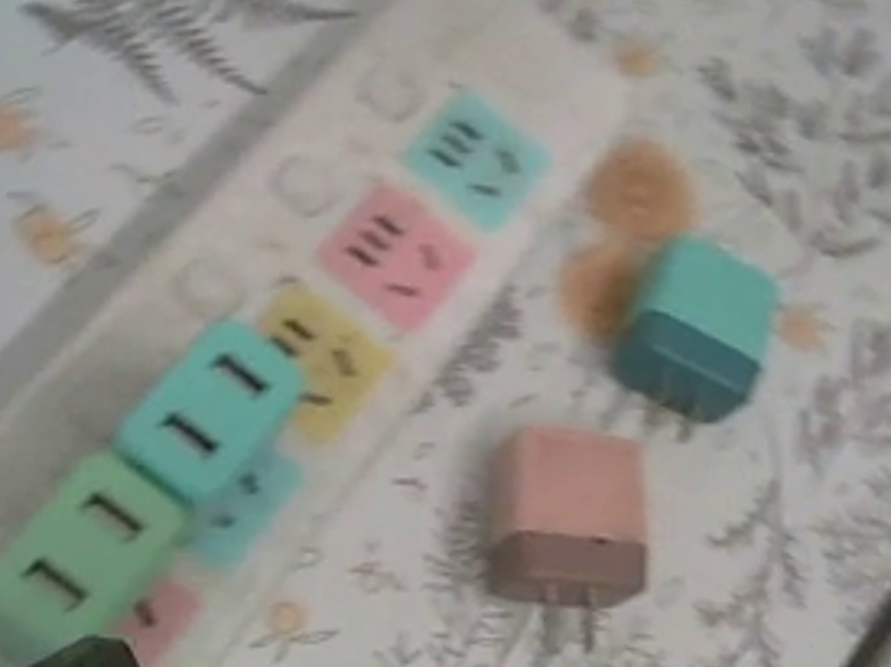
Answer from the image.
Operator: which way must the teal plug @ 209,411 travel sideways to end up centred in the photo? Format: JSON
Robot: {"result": "right"}
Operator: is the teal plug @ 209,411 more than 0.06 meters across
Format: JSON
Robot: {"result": false}
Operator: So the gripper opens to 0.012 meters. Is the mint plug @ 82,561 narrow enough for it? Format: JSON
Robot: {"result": false}
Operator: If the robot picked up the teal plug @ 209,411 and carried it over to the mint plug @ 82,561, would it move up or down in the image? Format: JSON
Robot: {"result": "down"}
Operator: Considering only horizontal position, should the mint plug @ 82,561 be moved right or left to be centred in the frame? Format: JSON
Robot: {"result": "right"}
